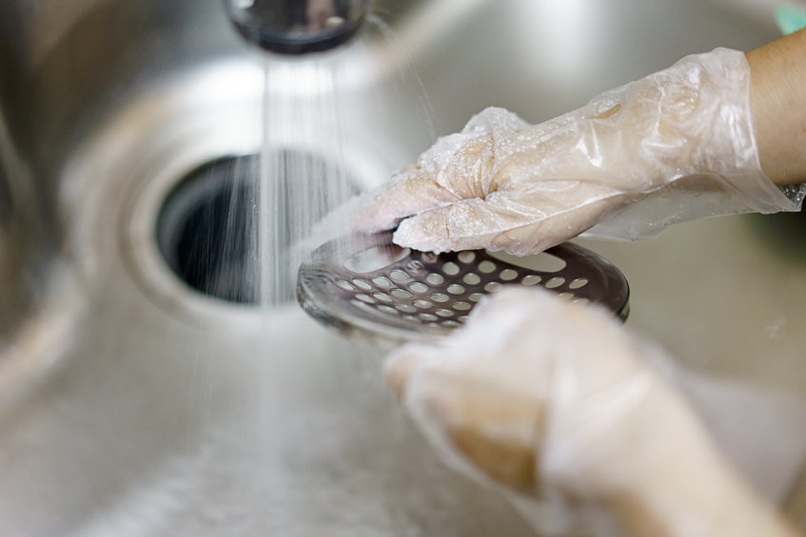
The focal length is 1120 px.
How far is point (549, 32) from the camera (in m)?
0.63
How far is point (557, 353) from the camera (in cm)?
39.0
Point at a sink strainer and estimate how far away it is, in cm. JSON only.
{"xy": [437, 283], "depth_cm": 49.3}
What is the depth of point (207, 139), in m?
0.63
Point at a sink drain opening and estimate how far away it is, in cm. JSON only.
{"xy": [232, 222], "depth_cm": 60.5}
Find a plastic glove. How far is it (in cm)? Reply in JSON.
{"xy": [588, 166], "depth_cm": 49.3}
